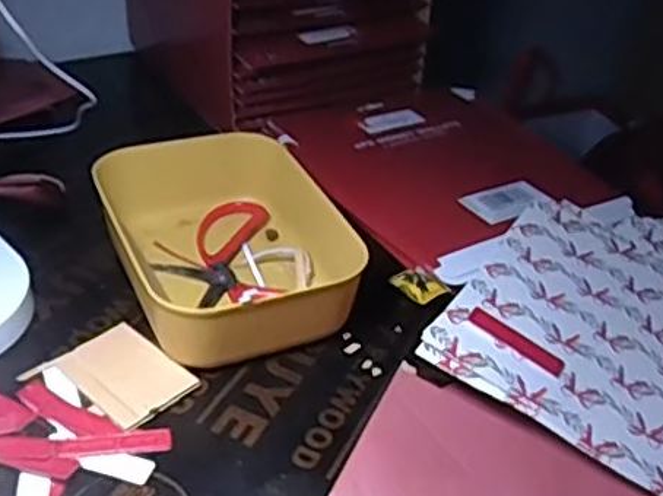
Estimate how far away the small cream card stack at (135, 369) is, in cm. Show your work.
Opposite edges: (51, 365), (200, 382)
Real span ~ 8.8 cm
Span in pixels = sqrt((200 - 51)**2 + (382 - 365)**2) = 150 px
Focal length ~ 820 px
Distance = focal length * real span / span in pixels = 820 * 8.8 / 150 = 48.1 cm
